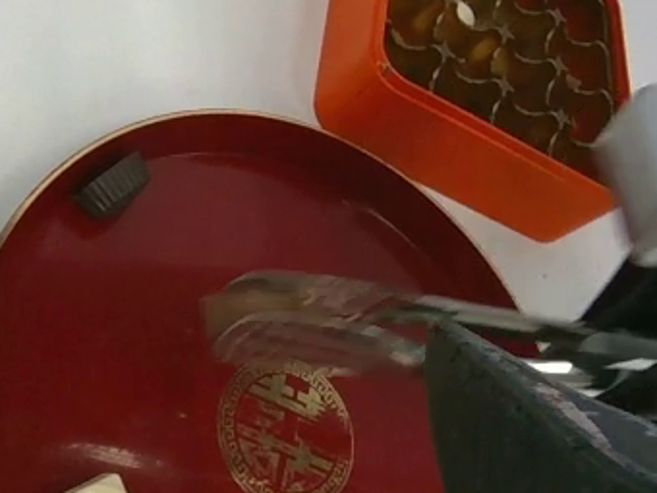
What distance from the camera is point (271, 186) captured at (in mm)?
423

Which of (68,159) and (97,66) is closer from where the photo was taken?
(68,159)

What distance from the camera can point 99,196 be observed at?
1.128 feet

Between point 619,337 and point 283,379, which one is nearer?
point 619,337

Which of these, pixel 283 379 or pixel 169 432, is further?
pixel 283 379

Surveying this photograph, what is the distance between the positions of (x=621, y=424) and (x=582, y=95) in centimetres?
46.0

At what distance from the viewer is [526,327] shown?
0.307 meters

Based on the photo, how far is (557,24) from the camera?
55.3 cm

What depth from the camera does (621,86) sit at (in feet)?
1.791

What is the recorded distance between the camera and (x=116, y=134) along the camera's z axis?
35.3 cm

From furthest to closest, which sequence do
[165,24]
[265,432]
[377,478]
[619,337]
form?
[165,24]
[377,478]
[265,432]
[619,337]

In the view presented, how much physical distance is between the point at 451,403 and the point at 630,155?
4.34 inches

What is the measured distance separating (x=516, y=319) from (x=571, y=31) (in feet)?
1.014

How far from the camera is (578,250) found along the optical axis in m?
0.551

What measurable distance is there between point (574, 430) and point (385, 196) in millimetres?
354

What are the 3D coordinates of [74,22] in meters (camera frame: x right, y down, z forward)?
(-0.126, -0.111, 0.398)

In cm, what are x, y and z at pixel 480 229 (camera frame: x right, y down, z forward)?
(8.6, -1.0, 50.9)

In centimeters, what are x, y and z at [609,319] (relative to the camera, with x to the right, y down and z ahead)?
(9.6, 2.6, 31.0)

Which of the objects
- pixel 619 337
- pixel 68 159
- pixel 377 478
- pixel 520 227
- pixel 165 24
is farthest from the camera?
pixel 520 227

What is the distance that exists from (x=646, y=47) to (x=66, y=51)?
500 millimetres

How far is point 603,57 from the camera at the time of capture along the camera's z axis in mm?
560

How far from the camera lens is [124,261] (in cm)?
35.6

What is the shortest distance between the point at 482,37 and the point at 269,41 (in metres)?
0.131
